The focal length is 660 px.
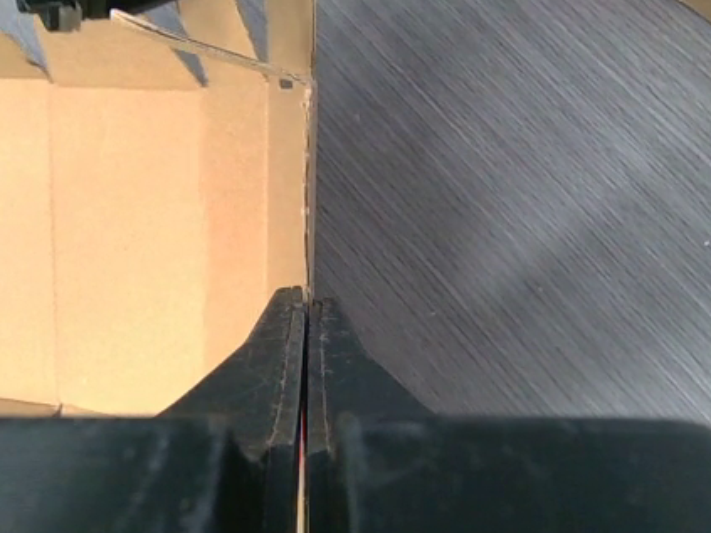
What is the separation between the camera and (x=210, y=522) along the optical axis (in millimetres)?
36

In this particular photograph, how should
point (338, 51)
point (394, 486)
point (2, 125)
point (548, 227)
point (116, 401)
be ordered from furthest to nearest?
point (338, 51) > point (548, 227) > point (116, 401) > point (2, 125) > point (394, 486)

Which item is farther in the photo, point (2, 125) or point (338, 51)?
point (338, 51)

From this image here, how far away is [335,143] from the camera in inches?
12.82

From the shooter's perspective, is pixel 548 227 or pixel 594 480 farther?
pixel 548 227

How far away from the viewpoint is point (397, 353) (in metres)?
0.313

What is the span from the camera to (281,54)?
0.587 feet

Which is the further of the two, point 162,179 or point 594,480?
point 162,179

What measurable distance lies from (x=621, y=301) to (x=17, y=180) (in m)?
0.257

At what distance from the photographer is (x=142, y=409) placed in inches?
10.85

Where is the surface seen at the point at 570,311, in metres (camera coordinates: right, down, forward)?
(0.094, 0.020, 0.296)

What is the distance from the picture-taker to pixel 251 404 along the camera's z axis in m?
0.084

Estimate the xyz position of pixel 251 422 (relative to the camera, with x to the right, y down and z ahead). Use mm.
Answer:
(-12, 18, 77)

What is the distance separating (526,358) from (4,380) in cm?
22.4

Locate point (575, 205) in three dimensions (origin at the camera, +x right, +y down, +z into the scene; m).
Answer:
(0.098, -0.027, 0.297)

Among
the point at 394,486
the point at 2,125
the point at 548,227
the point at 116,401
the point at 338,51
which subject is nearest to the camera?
the point at 394,486

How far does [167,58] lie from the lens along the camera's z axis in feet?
0.785

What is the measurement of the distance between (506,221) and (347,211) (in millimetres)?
76

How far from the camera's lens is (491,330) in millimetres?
304

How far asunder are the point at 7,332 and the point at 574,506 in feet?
0.912

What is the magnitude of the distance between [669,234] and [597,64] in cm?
8.2

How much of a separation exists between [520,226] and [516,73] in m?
0.072

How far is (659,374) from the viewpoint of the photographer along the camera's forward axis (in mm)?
287
